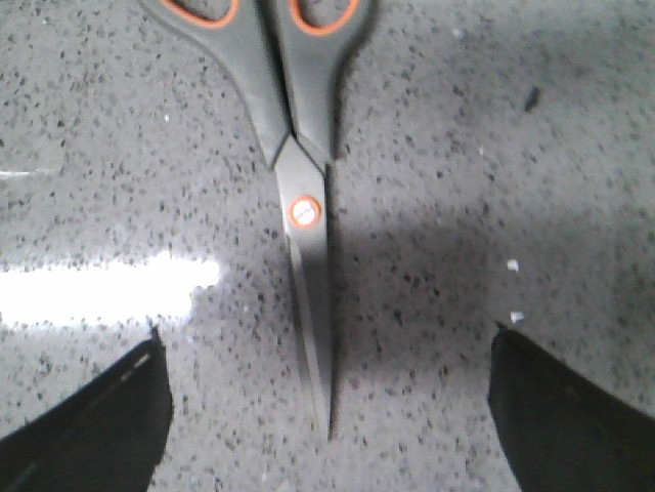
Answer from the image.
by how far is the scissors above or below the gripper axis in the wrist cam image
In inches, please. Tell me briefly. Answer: Approximately 2.0 inches up.
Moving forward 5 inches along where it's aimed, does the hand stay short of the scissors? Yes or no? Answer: no
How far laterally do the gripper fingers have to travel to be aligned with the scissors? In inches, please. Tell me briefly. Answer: 0.5 inches to the left, more or less.
